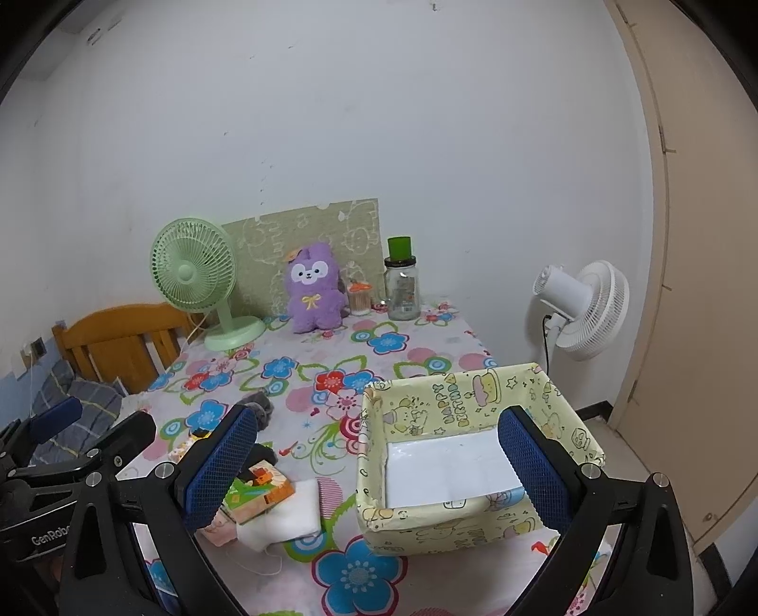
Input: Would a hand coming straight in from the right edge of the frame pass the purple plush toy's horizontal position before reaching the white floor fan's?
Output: No.
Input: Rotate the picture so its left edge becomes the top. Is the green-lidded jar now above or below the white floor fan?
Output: Above.
